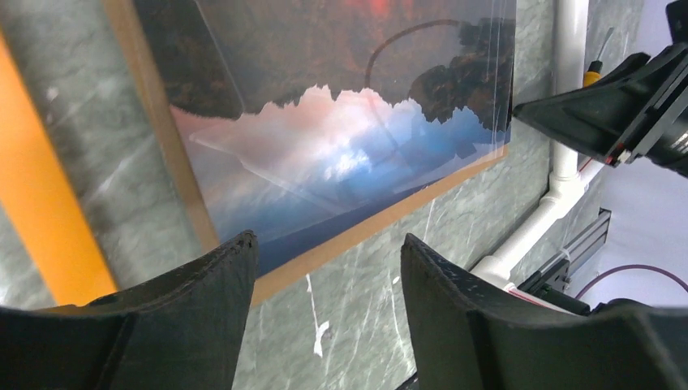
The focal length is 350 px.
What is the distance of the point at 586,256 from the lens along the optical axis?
64.0cm

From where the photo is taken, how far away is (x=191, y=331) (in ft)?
0.280

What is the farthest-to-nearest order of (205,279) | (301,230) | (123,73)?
1. (301,230)
2. (123,73)
3. (205,279)

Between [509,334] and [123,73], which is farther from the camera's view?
[123,73]

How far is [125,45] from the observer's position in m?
0.150

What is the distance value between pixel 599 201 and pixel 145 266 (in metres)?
0.710

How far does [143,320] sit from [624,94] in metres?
0.371

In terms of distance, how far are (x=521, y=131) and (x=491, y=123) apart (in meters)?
0.066

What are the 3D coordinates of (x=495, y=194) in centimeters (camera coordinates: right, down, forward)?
(16.5, -0.3, 37.8)

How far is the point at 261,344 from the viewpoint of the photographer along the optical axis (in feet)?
0.783

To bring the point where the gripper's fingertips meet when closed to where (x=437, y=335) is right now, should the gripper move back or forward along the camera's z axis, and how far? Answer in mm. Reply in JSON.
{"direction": "back", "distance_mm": 58}

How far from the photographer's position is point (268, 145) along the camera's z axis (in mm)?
203

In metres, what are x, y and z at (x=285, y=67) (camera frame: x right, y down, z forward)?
(-0.032, -0.073, 0.196)

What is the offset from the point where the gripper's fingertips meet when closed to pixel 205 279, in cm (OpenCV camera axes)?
(-3.1, 0.5, -5.6)

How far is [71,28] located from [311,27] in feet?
0.369

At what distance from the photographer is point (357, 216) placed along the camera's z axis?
0.260 metres

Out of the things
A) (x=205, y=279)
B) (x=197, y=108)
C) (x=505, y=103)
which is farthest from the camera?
(x=505, y=103)

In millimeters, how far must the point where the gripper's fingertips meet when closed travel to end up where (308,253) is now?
97

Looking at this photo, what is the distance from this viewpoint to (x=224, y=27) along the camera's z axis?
0.562 feet

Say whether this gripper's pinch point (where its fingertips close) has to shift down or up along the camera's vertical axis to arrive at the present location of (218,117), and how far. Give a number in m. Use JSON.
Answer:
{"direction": "up", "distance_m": 0.059}

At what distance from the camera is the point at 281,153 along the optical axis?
0.209 metres

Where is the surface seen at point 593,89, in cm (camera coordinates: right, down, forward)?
(21.5, -9.2, 29.7)

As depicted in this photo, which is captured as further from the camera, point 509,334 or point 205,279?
point 205,279

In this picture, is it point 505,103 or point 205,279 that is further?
point 505,103

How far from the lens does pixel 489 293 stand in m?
0.084

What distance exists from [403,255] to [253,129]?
0.110m

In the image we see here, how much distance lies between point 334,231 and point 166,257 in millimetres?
110
